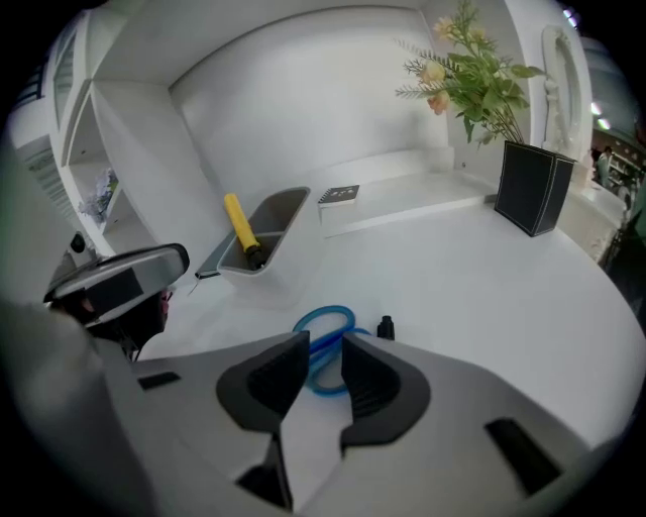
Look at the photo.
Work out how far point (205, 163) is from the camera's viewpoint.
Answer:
32.9cm from the camera.
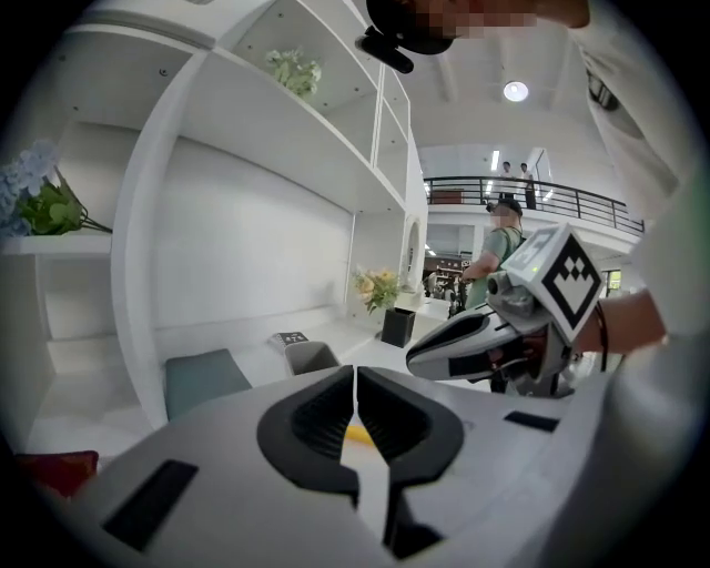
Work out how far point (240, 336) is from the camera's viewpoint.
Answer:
39.0cm from the camera.
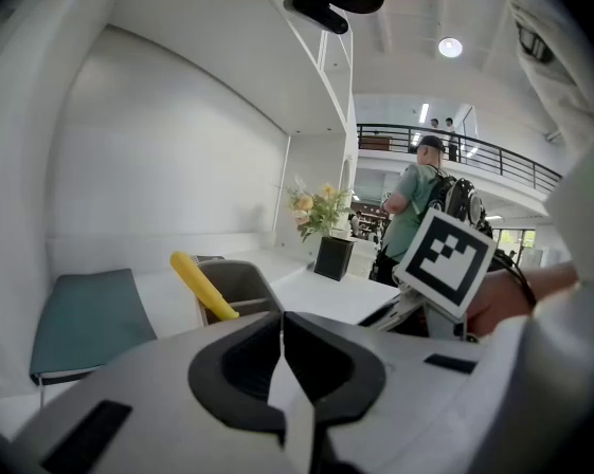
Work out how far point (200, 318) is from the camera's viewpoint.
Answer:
12.5cm from the camera.
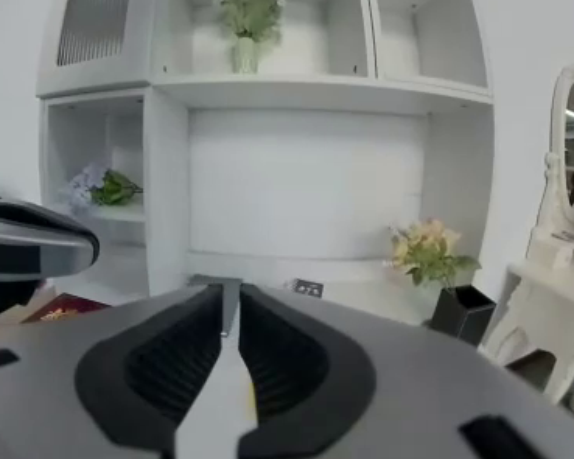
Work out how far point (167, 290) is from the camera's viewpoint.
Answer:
51.0cm from the camera.
